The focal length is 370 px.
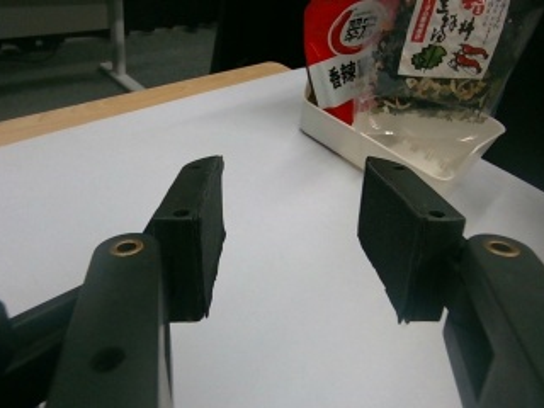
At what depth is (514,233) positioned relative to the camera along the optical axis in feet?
1.50

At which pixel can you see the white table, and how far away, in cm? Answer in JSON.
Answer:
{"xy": [79, 196], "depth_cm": 34.6}

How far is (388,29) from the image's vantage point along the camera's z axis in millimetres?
442

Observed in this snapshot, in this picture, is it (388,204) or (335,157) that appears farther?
(335,157)

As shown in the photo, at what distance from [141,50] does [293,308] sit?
2308 millimetres

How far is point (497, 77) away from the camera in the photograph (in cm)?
42.7

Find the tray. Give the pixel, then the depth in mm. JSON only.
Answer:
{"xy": [420, 145], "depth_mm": 507}

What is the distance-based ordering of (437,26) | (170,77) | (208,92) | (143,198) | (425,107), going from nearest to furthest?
(143,198) < (437,26) < (425,107) < (208,92) < (170,77)

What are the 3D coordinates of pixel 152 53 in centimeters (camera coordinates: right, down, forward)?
(-72.6, -90.9, 222.0)

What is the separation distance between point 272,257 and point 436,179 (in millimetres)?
210

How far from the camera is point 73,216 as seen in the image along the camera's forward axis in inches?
12.85

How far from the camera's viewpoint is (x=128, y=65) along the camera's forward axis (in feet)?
6.62

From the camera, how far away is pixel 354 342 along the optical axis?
293mm

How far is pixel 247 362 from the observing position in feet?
0.86

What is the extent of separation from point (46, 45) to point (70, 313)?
7.755 ft

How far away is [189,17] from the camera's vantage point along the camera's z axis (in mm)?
2669

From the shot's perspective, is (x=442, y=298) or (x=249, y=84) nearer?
(x=442, y=298)

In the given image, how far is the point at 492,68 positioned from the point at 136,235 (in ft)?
1.55

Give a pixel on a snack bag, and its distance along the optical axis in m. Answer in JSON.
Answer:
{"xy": [437, 51], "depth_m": 0.427}

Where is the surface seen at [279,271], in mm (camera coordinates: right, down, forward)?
(7, 60, 332)
